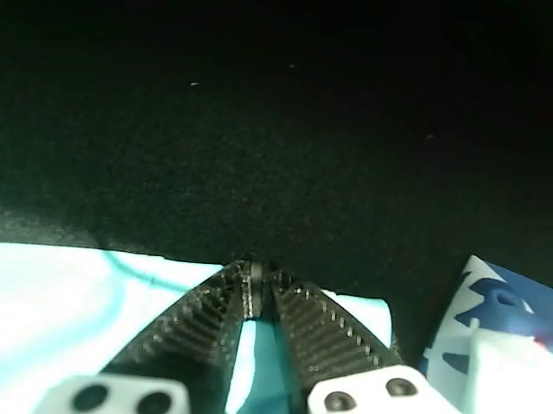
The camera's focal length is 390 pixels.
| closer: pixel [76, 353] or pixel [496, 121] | pixel [76, 353] |
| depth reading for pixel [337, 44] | 153 mm |
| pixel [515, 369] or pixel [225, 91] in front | pixel [515, 369] |
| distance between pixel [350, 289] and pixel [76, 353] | 88 mm |
